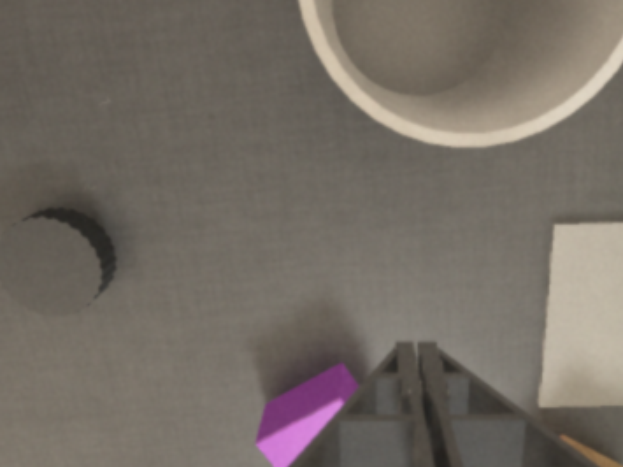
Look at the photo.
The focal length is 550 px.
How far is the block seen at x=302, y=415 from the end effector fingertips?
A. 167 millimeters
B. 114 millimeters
B.
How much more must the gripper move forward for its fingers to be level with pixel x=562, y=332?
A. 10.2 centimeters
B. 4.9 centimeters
A.
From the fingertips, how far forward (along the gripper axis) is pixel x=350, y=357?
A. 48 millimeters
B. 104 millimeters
B.
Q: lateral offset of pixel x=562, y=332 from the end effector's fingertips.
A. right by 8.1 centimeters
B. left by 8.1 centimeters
A.
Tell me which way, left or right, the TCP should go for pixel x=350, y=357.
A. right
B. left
B.
